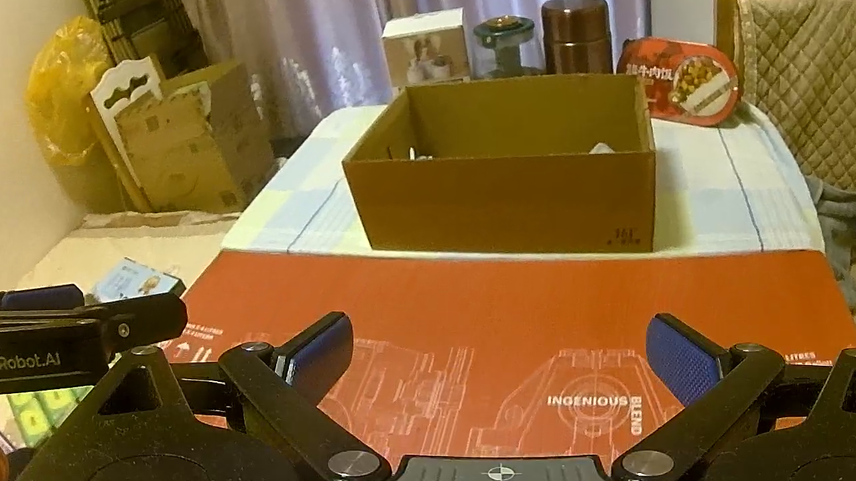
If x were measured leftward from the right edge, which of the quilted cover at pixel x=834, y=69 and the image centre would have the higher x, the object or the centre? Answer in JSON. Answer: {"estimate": "the centre"}
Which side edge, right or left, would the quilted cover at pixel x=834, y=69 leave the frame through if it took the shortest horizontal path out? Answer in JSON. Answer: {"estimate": "right"}
